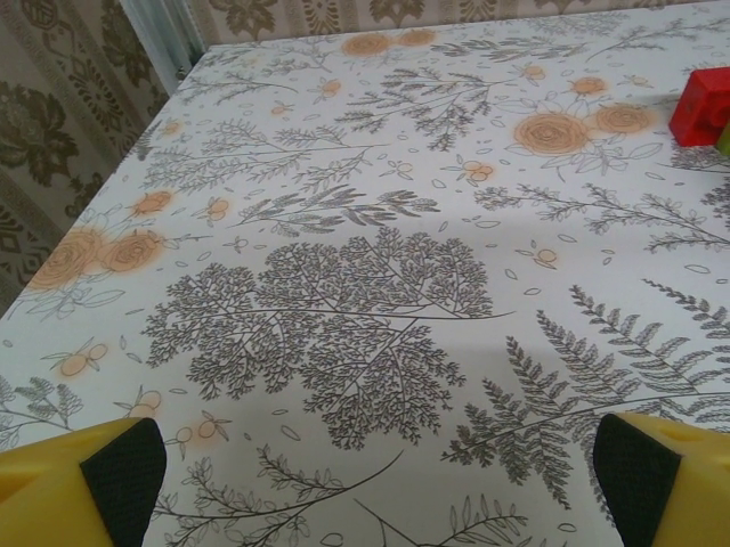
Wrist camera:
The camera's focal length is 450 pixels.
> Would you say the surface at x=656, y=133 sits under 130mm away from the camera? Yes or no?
No
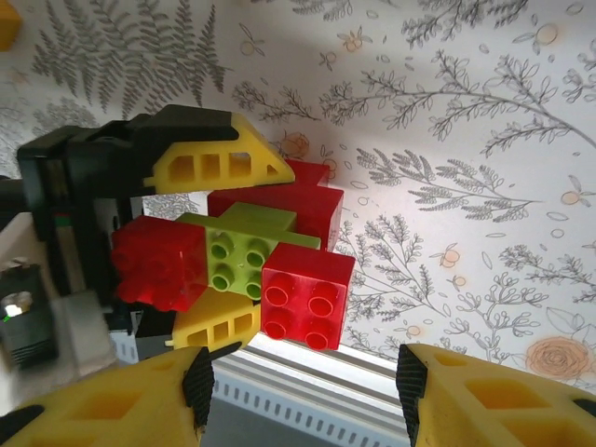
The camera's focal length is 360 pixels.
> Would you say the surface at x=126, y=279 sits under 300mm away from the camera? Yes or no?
Yes
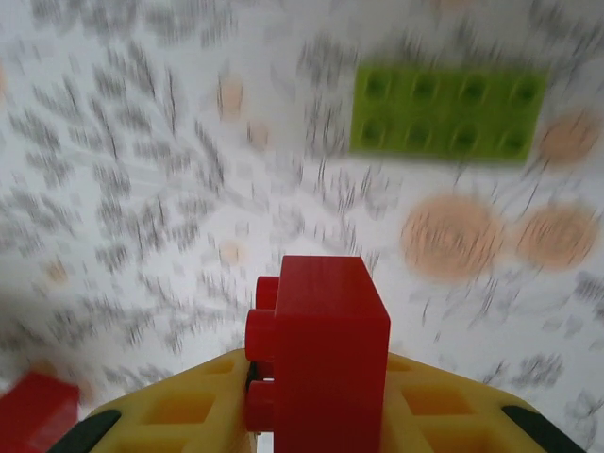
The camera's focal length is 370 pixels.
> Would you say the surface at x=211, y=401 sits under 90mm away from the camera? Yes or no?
Yes
